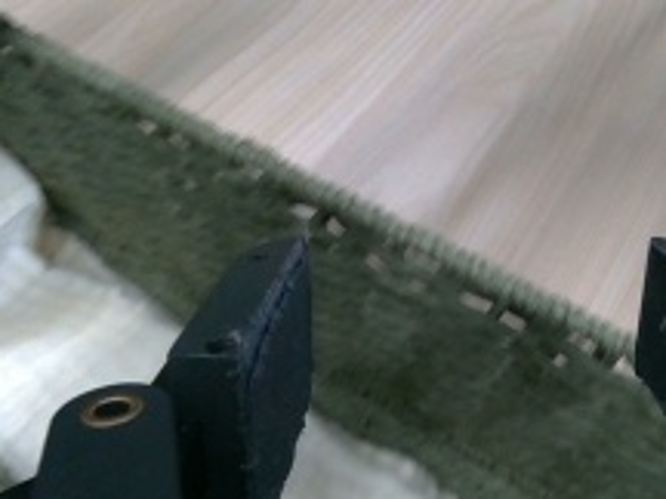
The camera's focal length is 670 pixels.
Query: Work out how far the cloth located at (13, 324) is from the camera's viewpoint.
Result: Close to 27.9 cm.
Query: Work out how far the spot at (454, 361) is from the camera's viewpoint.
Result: Close to 19.5 cm.
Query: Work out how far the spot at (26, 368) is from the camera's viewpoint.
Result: Close to 27.2 cm.
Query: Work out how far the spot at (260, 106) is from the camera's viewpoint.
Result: Close to 34.5 cm.
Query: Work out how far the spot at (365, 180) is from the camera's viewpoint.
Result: Close to 32.0 cm.
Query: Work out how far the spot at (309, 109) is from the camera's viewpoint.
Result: Close to 34.3 cm.
